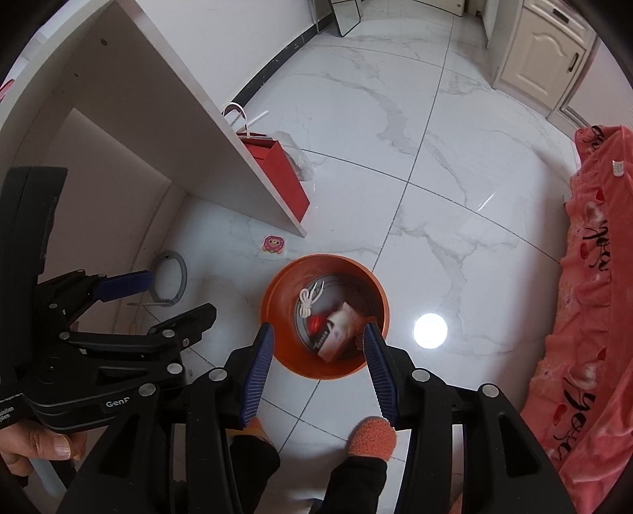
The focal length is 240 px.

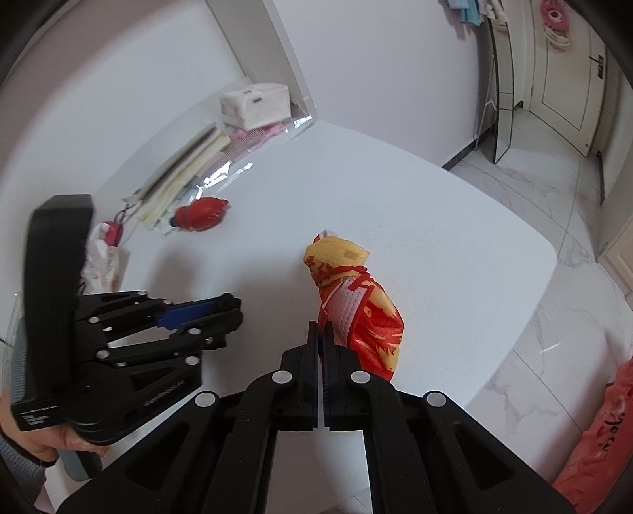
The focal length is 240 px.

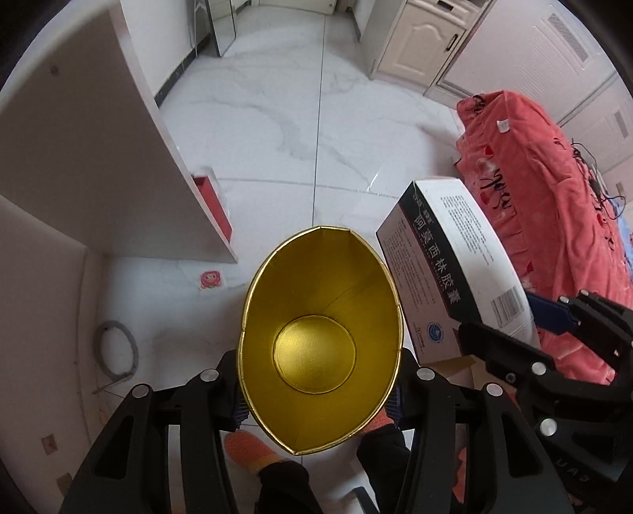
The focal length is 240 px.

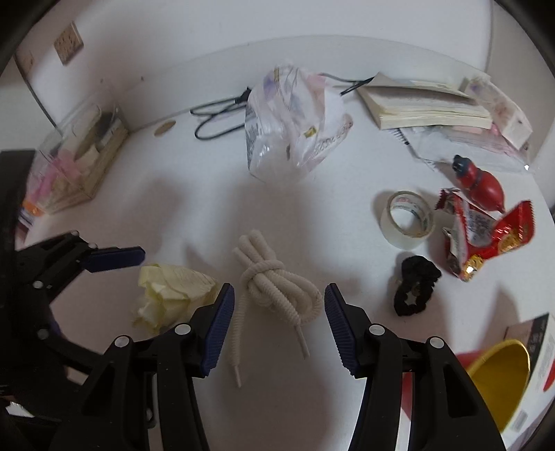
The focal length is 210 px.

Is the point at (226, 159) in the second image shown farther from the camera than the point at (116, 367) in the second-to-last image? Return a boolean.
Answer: false
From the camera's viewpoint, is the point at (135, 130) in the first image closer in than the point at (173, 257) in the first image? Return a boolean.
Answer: true
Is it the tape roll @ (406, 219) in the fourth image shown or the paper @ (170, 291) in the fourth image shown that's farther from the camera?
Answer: the tape roll
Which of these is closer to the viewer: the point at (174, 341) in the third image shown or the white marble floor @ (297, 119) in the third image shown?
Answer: the point at (174, 341) in the third image shown
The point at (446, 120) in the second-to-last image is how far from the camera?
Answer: roughly 1020 millimetres
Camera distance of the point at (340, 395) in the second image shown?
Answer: roughly 75 millimetres
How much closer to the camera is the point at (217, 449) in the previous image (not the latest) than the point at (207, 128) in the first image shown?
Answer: 218 millimetres
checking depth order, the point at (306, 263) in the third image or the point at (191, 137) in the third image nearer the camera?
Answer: the point at (306, 263) in the third image
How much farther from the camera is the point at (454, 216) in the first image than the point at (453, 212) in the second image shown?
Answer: 440 millimetres
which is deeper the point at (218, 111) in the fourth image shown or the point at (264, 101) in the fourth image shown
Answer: the point at (218, 111) in the fourth image shown
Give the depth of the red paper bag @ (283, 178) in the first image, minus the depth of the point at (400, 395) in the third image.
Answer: 453 millimetres
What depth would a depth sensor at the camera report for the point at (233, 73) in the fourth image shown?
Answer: roughly 282 millimetres
